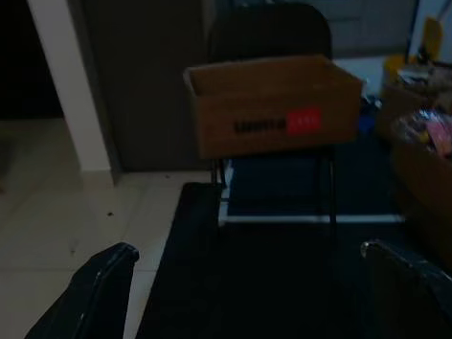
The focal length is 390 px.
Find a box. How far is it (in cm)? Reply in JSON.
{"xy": [271, 104], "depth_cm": 95.4}
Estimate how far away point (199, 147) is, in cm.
100.3
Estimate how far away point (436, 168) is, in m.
1.100
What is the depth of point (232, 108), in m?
0.946
